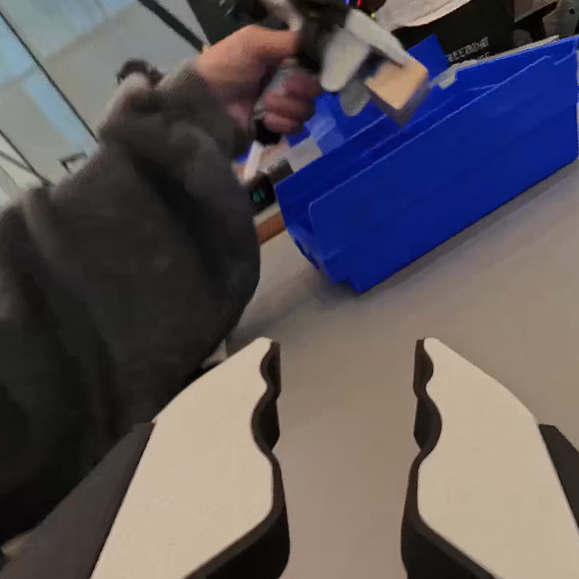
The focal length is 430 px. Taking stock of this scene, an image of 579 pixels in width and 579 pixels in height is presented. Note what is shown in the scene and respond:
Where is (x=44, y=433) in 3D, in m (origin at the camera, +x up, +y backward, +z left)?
(-0.127, -0.368, 0.199)

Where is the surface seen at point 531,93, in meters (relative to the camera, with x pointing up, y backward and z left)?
(0.166, -0.396, -0.219)

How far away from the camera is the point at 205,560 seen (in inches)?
2.36

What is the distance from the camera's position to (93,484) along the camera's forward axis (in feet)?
0.25

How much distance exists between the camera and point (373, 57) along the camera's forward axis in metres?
0.44

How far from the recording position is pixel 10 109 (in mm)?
4902

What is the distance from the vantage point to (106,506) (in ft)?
0.24

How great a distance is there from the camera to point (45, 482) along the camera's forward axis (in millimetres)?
367

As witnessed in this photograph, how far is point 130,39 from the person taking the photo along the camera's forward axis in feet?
15.88

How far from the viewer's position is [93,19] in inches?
188.58

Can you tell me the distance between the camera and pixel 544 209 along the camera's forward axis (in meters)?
0.38

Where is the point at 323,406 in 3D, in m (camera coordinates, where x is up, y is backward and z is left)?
(-0.092, -0.309, -0.027)
